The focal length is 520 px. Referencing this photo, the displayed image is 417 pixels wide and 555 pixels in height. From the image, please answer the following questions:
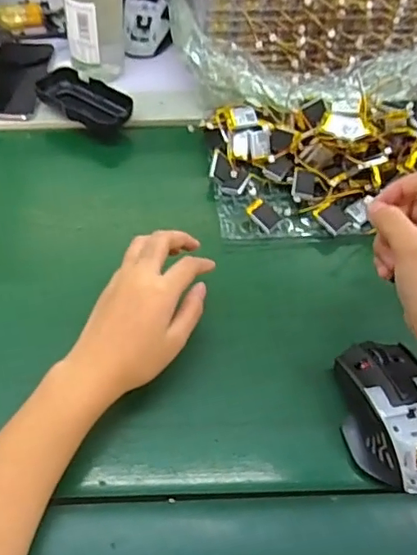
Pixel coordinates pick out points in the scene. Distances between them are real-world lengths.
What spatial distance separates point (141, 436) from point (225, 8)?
41.8cm

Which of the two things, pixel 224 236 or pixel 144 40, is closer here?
pixel 224 236

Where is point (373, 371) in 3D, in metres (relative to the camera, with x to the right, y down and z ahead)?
(0.121, 0.072, 0.400)

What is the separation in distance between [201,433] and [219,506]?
2.20 inches

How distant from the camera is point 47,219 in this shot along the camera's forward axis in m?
0.76

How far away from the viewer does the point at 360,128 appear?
52.8 centimetres

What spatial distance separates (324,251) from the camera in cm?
51.6

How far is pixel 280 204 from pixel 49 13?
41.3cm

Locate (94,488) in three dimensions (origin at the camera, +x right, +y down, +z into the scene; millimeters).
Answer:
(-83, 153, 351)

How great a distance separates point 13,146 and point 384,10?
469mm

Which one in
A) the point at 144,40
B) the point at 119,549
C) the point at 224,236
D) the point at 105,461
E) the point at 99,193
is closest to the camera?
the point at 119,549

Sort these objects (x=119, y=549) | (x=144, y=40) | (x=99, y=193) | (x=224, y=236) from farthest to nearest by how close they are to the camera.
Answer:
(x=99, y=193)
(x=144, y=40)
(x=224, y=236)
(x=119, y=549)

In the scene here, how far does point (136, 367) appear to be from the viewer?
0.36 meters

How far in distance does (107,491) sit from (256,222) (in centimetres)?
28.5

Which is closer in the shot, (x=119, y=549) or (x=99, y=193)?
(x=119, y=549)

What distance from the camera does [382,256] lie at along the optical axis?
40.3 centimetres

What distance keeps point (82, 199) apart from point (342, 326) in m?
0.46

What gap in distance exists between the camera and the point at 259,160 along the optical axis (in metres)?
0.55

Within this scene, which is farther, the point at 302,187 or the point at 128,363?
the point at 302,187

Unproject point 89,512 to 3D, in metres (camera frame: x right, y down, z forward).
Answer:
(-0.082, 0.163, 0.333)

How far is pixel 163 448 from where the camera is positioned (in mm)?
374

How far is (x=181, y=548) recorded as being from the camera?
325 millimetres

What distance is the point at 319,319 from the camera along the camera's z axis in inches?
18.60
